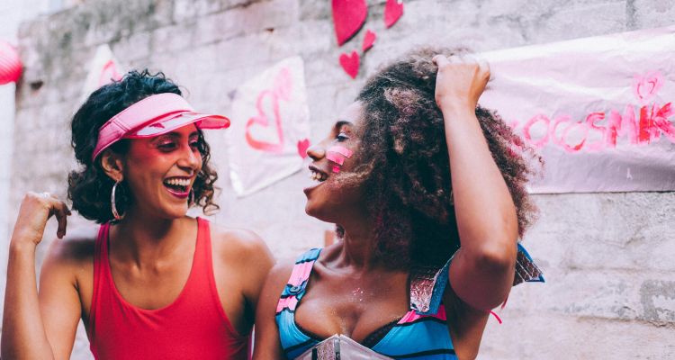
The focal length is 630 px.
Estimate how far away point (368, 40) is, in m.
4.129
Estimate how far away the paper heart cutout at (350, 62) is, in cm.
422.7
